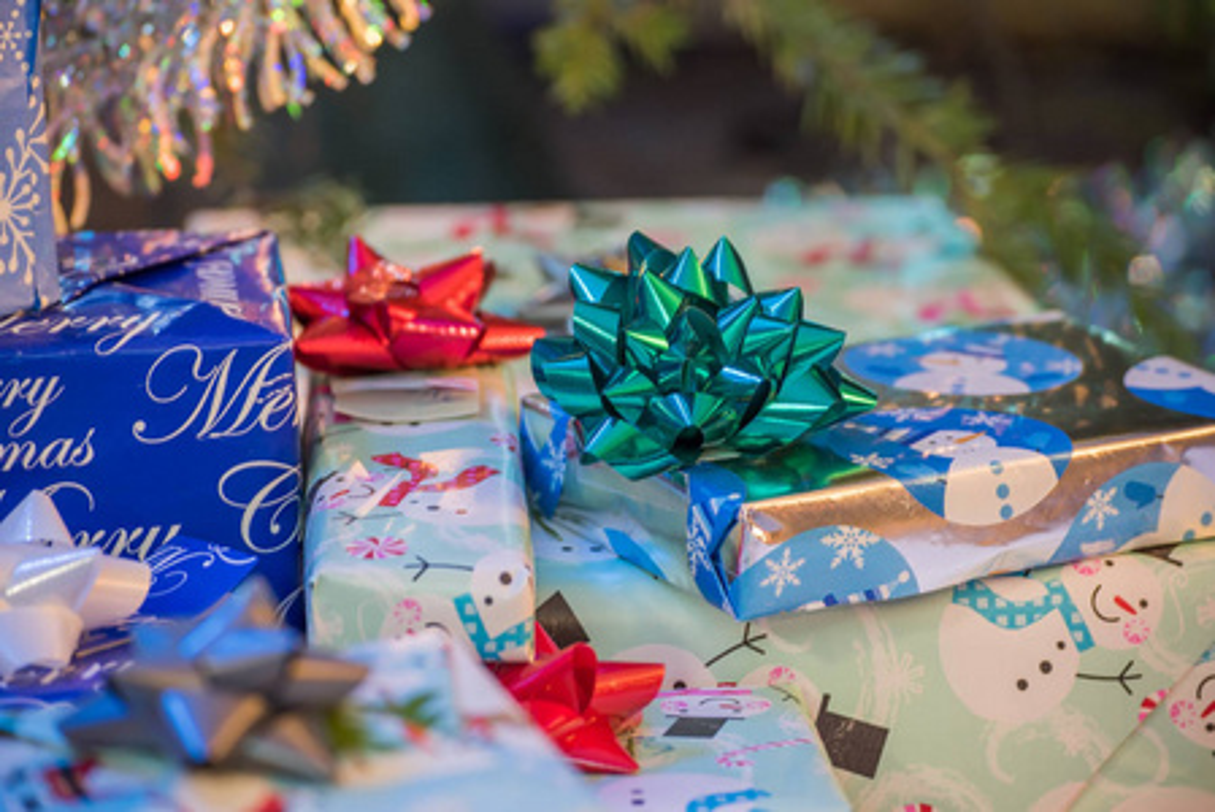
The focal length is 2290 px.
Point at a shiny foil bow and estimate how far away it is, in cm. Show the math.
Pixel: (691, 364)
Edges: (534, 347), (872, 393)
Apparent span = √((872 − 534)² + (393 − 347)²) = 341 px
True span ≈ 9.4 cm
Depth = focal length × true span ÷ apparent span = 2290 × 9.4 ÷ 341 = 63.1 cm
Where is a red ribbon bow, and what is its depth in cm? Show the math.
Pixel: (404, 318)
Edges: (296, 315), (542, 328)
Apparent span = √((542 − 296)² + (328 − 315)²) = 246 px
True span ≈ 7.7 cm
Depth = focal length × true span ÷ apparent span = 2290 × 7.7 ÷ 246 = 71.7 cm
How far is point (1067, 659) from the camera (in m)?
0.645
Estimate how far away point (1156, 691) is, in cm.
65.2
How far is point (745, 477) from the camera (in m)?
0.626
